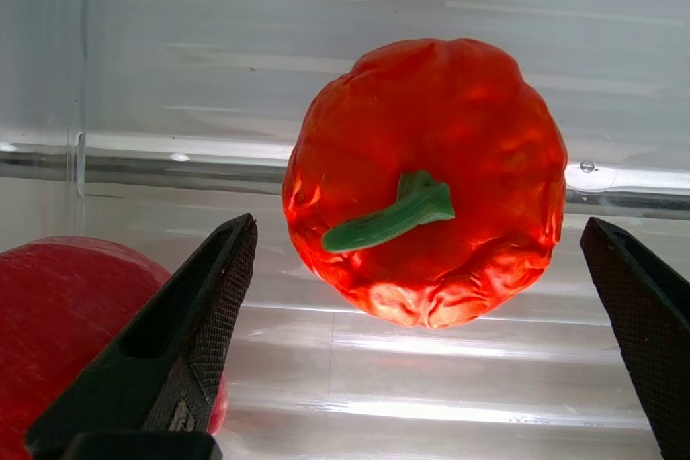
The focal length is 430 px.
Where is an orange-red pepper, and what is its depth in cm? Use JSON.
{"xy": [424, 180], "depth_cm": 9.9}
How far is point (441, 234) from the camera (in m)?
0.10
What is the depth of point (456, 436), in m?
0.18
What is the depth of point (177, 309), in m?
0.09
